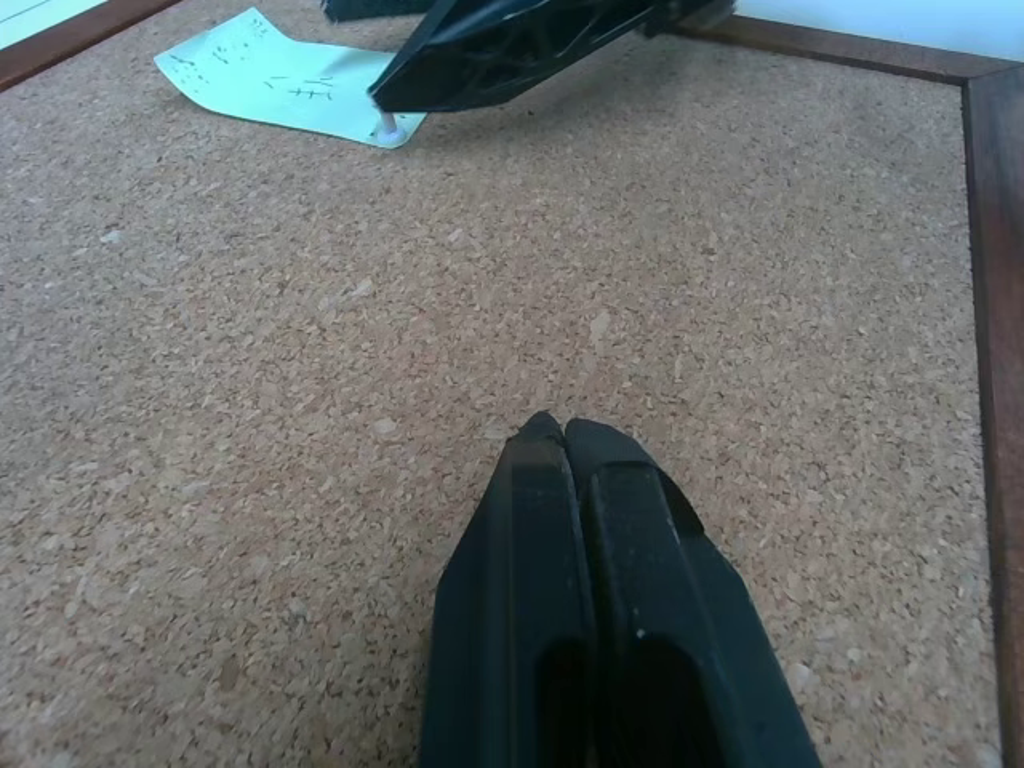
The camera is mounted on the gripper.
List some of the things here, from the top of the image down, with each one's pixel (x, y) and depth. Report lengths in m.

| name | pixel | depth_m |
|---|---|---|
| light green paper note | [244, 66] | 0.189 |
| white push pin | [389, 132] | 0.167 |

